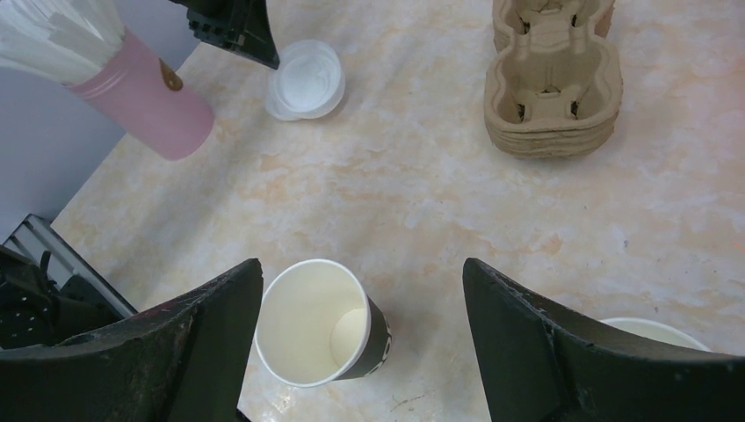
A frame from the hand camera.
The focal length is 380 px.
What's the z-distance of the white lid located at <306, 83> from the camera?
466 millimetres

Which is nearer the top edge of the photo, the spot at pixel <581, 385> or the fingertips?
the fingertips

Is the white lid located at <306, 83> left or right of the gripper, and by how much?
77 millimetres left

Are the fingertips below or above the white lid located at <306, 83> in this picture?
below

